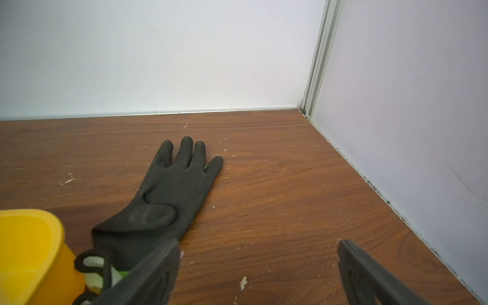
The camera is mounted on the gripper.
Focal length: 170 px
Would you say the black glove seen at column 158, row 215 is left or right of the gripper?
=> left
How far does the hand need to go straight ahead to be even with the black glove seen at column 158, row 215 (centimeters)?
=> 7.9
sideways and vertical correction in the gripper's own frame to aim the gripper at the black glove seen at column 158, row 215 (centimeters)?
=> left by 11.1, down by 5.6
